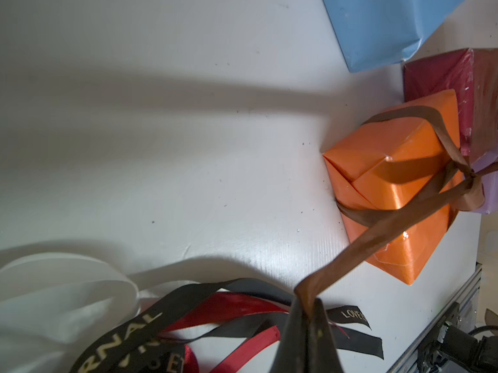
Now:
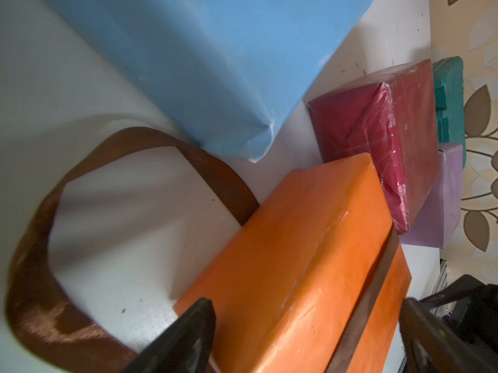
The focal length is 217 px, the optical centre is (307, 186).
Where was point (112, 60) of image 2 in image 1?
[331, 4]
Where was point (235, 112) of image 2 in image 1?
[404, 29]
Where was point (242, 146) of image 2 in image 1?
[398, 52]
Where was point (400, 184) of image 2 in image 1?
[467, 127]
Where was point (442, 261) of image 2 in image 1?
[477, 264]
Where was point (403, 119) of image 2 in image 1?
[478, 81]
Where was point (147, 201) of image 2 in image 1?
[322, 88]
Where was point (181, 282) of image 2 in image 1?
[325, 144]
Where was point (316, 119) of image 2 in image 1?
[407, 77]
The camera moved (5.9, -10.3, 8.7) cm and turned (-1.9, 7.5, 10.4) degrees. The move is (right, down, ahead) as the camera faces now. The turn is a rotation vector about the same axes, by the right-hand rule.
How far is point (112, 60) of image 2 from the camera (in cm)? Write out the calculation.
Match in image 1: (331, 4)
Lens distortion: small, but non-square pixels can throw off triangulation
Estimated depth ≈ 10.1 cm
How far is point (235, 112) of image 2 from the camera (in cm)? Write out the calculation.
Match in image 1: (404, 29)
Lens distortion: small, but non-square pixels can throw off triangulation
Estimated depth ≈ 8.4 cm
